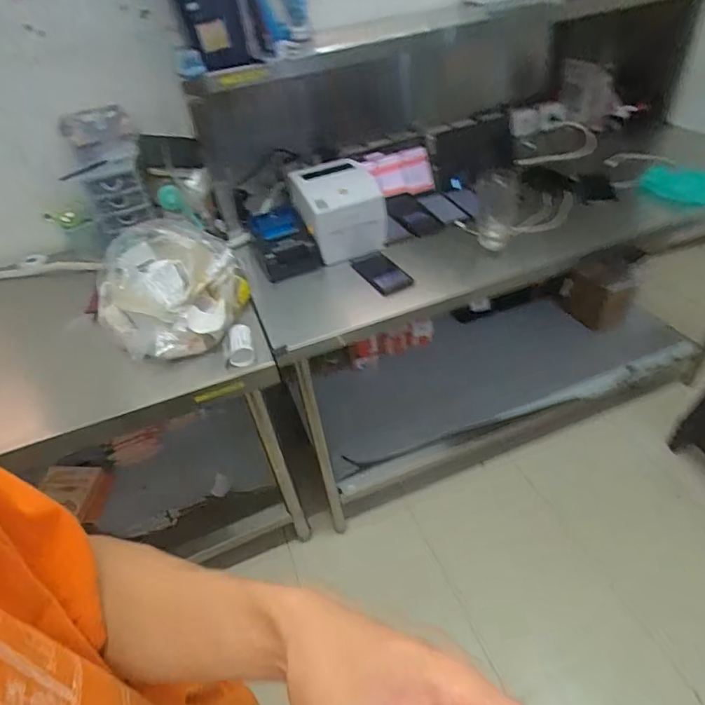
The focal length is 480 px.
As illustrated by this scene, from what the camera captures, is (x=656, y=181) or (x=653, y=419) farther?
(x=653, y=419)

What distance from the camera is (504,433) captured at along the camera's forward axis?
1.54m

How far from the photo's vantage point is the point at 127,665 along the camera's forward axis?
0.975 ft

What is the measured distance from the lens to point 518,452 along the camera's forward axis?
1.69 meters

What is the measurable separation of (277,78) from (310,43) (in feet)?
0.69

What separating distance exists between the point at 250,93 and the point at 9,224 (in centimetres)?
75.2

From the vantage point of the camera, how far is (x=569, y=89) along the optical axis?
5.372 ft

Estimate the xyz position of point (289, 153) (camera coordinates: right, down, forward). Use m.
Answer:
(-0.196, -0.617, 1.474)

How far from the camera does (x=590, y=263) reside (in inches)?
68.36

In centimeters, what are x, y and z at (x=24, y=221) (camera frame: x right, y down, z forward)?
(-89.2, -35.6, 129.7)

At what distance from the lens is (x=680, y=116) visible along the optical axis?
173.3cm

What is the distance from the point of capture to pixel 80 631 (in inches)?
11.41

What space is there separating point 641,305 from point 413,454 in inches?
40.24

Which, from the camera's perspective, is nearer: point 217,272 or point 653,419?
point 217,272

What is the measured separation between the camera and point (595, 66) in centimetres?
158.4

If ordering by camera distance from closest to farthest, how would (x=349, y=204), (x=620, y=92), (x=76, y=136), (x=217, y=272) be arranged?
1. (x=217, y=272)
2. (x=349, y=204)
3. (x=76, y=136)
4. (x=620, y=92)

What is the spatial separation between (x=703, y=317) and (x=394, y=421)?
1124 millimetres

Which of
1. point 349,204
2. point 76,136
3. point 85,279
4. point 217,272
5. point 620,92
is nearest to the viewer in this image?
point 217,272

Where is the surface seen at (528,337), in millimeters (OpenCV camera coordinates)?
(705, -60, 1906)

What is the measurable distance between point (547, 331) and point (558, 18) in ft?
3.41

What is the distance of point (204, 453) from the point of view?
4.926 ft

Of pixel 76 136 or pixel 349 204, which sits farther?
pixel 76 136

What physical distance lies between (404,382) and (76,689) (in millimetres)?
1513
